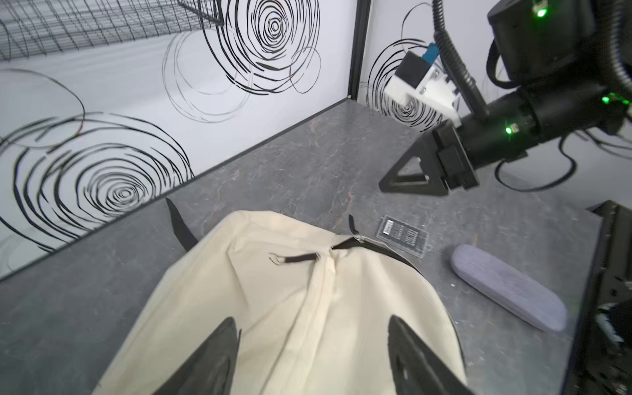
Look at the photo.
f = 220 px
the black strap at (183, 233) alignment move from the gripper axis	0.267 meters left, 0.174 meters down
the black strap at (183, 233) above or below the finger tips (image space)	above
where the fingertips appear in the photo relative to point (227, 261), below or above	below
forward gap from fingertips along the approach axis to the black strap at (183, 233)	0.312 meters
